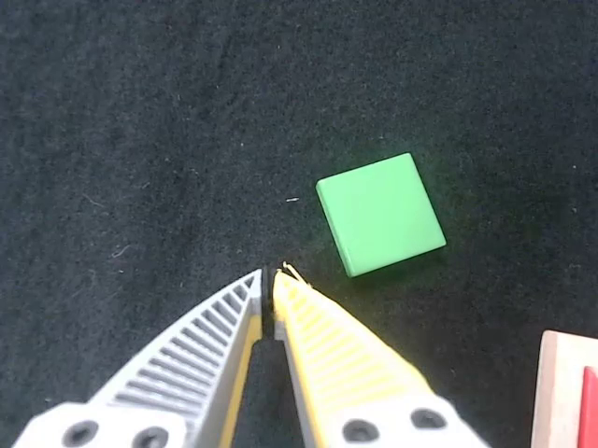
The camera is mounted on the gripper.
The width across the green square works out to 3.5 centimetres.
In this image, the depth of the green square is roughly 14.5 centimetres.
